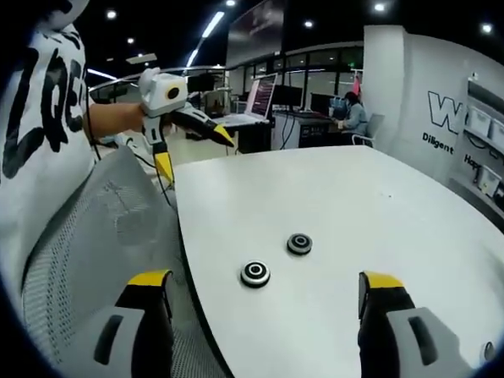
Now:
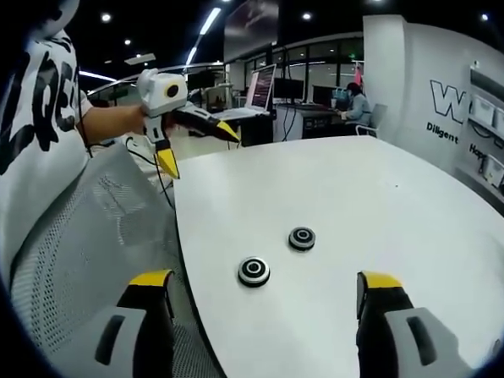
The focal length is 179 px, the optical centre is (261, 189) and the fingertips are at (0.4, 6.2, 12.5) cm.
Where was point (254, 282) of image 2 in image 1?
[256, 283]
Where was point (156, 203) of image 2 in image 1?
[157, 204]
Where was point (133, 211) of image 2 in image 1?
[135, 212]
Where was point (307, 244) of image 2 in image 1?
[304, 250]
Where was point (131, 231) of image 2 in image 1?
[132, 231]
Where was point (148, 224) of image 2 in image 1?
[149, 225]
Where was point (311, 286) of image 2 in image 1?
[308, 288]
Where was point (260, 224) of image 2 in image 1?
[259, 230]
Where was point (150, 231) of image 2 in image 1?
[150, 231]
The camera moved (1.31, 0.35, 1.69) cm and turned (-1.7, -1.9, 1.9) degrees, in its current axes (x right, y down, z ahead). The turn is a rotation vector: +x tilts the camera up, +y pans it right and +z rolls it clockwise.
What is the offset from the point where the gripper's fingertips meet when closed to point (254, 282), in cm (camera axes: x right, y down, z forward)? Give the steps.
Same point in image 1: (256, 283)
Lens distortion: small
Without the rotation = (256, 283) rotated by (1.7, 1.9, -1.9) degrees = (265, 276)
Parallax in x = 265 - 254 = 11 px
Pixels from centre = 265 - 261 = 4 px
Depth = (focal length · move right - pixels from centre · move ahead) / parallax = (179 · 1.31 - 4 · 1.69) / 11 = (234.49 - 6.76) / 11 = 227.73 / 11 = 20.7 cm
Right of the camera ≈ -0.8 cm
Down from the camera ≈ 11.8 cm
From the fingertips = (right, down, depth) - fingertips = (-0.8, 11.8, 20.7) - (0.4, 6.2, 12.5) = (-1.2, 5.6, 8.2) cm
If I closed now, would that point be between the fingertips? no
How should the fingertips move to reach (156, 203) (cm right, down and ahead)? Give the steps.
Same point in image 1: (157, 204)
Lens distortion: too large to triangulate
Depth ≈ 29.4 cm
Right of the camera ≈ -19.7 cm
Down from the camera ≈ 2.5 cm
From the fingertips = (right, down, depth) - fingertips = (-19.7, 2.5, 29.4) - (0.4, 6.2, 12.5) = (-20.1, -3.7, 16.9) cm
If I closed now, would that point be between the fingertips? no
